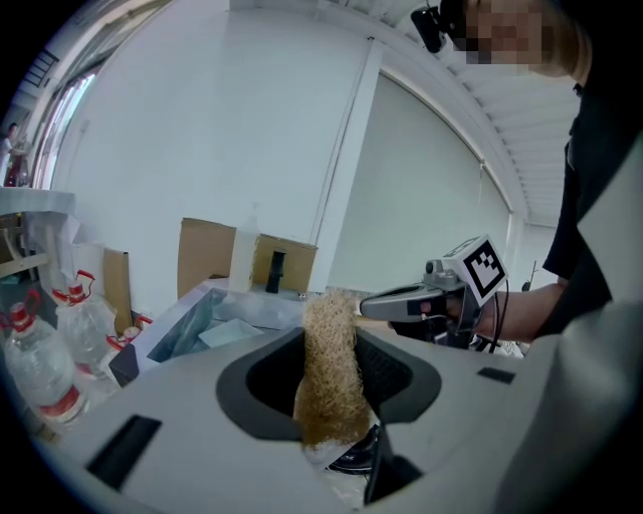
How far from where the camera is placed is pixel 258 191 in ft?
1.944

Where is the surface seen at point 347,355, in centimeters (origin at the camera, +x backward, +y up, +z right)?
(-9.6, -7.2, 1.6)

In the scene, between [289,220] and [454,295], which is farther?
[289,220]

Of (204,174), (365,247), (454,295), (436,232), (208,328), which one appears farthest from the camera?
(436,232)

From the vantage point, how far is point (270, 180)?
599mm

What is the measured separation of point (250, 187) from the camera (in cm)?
58.0

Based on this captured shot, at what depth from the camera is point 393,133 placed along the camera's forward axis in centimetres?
88.8

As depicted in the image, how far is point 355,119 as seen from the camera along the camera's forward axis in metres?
0.619

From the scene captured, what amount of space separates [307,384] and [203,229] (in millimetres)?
688

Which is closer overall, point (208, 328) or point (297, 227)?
point (208, 328)

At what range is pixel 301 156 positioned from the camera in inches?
24.27

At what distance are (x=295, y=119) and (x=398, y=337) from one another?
879 millimetres

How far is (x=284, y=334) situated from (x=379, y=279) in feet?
3.506

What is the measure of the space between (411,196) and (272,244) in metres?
1.045

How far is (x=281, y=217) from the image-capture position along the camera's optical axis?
0.639 meters

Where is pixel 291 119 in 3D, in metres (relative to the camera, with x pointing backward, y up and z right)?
(-0.570, 0.650, -0.156)

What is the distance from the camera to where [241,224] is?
1.496 ft

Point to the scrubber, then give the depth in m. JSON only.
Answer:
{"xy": [329, 361], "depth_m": 0.095}
